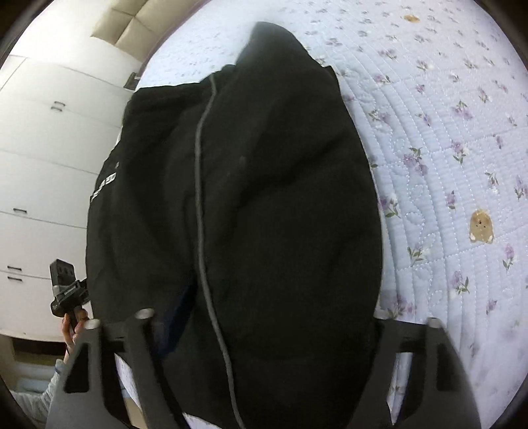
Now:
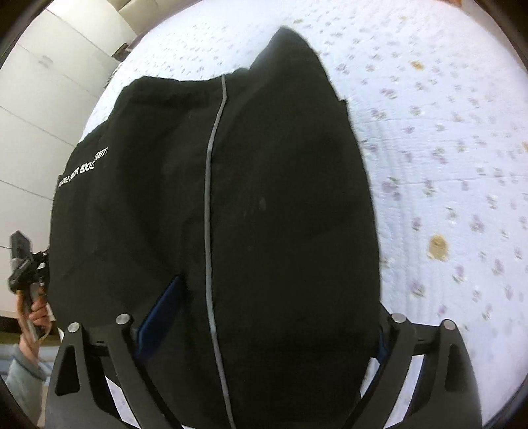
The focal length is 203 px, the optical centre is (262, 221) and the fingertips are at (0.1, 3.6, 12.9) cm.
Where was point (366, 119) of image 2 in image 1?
[370, 87]
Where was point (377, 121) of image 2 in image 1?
[382, 87]
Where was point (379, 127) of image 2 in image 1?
[387, 92]
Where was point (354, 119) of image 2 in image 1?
[358, 91]
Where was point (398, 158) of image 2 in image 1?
[415, 124]
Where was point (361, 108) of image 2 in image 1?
[362, 76]
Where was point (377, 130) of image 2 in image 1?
[385, 97]
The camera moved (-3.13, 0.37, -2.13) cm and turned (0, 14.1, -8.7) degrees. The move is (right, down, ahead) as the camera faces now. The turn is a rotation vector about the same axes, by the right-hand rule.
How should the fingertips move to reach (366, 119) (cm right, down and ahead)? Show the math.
In image 1: (370, 87)
Lens distortion: too large to triangulate
Estimated depth ≈ 17.0 cm
Right of the camera ≈ 10.7 cm
Down from the camera ≈ -10.5 cm
Offset = (right, down, depth) - fingertips = (10.7, -10.5, 17.0) - (0.1, 3.6, 12.9) = (10.6, -14.1, 4.1) cm
Between the fingers? no
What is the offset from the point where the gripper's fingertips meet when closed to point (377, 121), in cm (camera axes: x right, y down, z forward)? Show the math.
In image 1: (382, 87)
Lens distortion: too large to triangulate
Estimated depth ≈ 16.6 cm
Right of the camera ≈ 11.8 cm
Down from the camera ≈ -10.3 cm
Offset = (right, down, depth) - fingertips = (11.8, -10.3, 16.6) - (0.1, 3.6, 12.9) = (11.7, -13.9, 3.7) cm
Between the fingers? no
